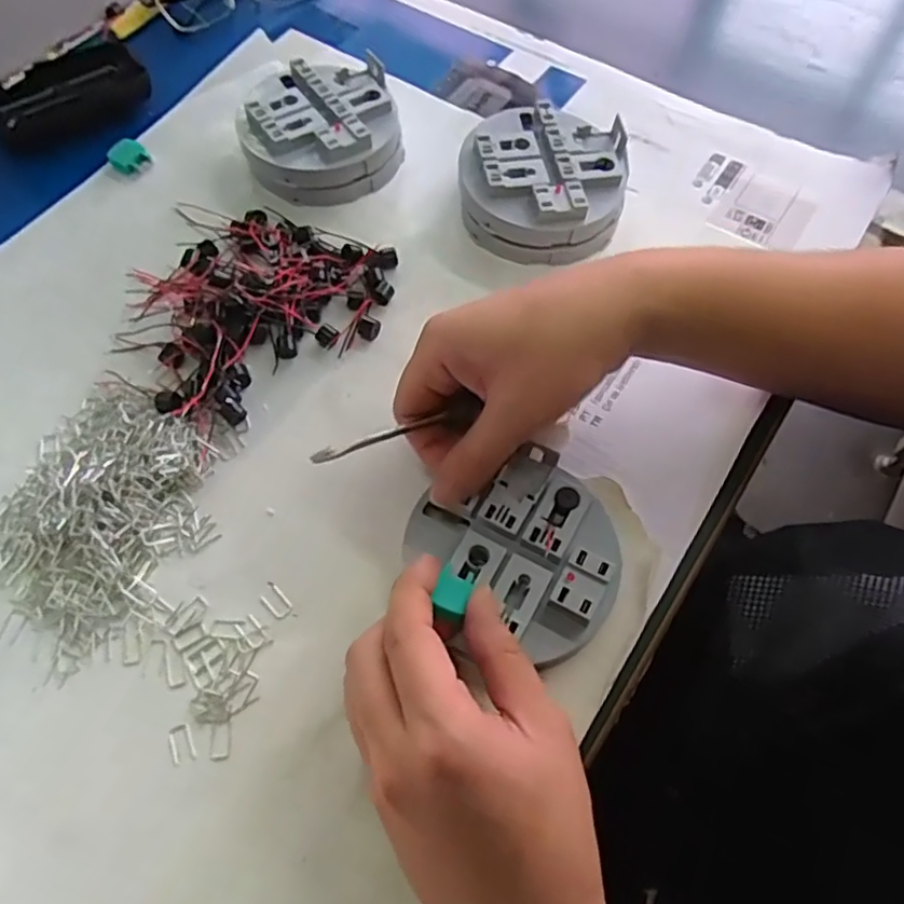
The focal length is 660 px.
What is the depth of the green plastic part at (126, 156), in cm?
44.5
